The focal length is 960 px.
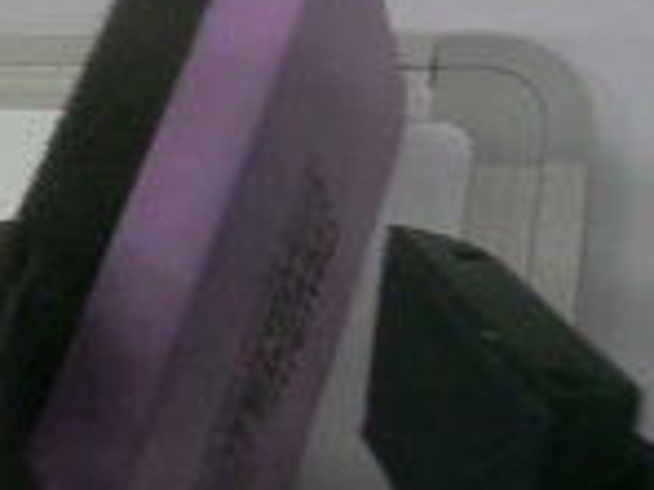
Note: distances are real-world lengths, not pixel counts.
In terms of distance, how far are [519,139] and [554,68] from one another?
0.045 ft

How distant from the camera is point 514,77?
0.552 feet

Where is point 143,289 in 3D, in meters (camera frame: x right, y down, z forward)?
(-0.017, 0.004, 0.087)

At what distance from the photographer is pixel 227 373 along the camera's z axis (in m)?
0.095

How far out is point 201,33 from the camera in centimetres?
10.1

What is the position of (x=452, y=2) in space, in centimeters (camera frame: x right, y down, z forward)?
(2.2, -4.6, 19.2)

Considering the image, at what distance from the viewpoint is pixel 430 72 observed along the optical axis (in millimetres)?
172

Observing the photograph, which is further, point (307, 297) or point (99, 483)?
point (307, 297)

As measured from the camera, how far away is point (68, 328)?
0.086 meters

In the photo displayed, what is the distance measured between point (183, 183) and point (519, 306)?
0.032 meters

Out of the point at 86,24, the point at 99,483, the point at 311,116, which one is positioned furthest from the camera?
the point at 86,24

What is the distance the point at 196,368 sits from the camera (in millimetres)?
89

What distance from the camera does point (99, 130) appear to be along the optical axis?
0.319ft

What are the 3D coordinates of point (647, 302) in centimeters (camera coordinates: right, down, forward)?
(4.7, 0.9, 15.9)

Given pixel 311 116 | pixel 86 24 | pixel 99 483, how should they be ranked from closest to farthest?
pixel 99 483 → pixel 311 116 → pixel 86 24

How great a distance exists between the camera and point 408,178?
0.164m

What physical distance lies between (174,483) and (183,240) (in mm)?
22

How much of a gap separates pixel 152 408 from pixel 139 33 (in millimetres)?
45

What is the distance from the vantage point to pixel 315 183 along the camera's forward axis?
0.115m

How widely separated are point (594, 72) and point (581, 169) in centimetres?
2.9

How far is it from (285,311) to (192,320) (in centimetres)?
2.5

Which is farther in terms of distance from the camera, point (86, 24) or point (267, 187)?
point (86, 24)
